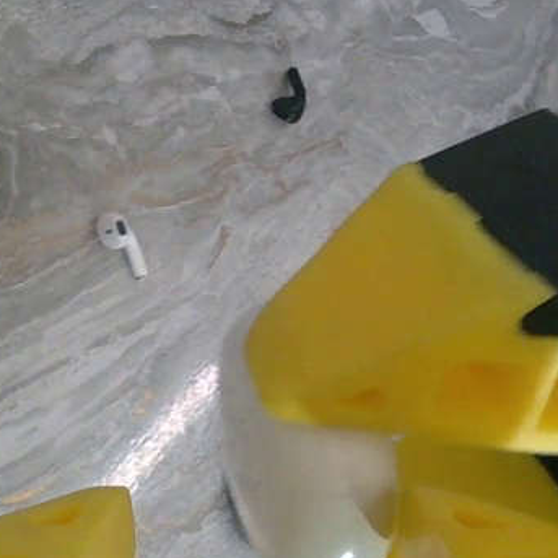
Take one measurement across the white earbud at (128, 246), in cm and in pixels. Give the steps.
Physical size ≈ 2.8 cm
Endpoints: (100, 216), (145, 263)
Size in the image = √((145 - 100)² + (263 - 216)²) = 65 px
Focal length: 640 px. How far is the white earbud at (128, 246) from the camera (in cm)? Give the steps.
Depth = focal length · physical size / size in the image = 640 · 2.8 / 65 = 27.6 cm
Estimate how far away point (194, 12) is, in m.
0.307
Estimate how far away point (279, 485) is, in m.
0.090
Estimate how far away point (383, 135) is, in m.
0.385
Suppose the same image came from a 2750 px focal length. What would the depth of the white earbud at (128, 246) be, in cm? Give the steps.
Depth = focal length · physical size / size in the image = 2750 · 2.8 / 65 = 118.5 cm
